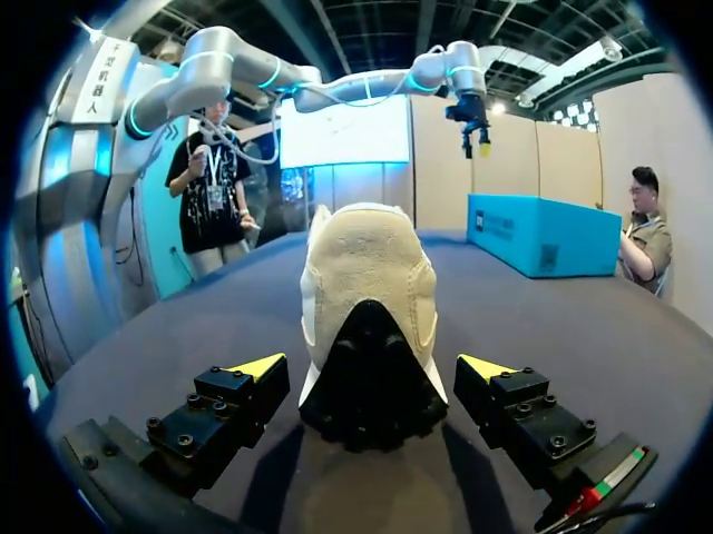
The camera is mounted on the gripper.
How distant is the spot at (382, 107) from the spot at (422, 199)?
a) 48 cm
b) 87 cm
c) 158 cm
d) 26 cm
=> b)
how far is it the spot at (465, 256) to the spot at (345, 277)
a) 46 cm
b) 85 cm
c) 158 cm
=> a)
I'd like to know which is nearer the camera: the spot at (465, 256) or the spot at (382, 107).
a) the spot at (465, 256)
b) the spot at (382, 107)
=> a)
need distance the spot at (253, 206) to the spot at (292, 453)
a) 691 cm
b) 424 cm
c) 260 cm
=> c)
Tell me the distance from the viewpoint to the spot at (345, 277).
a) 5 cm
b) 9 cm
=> b)
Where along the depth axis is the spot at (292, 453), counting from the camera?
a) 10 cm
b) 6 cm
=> a)
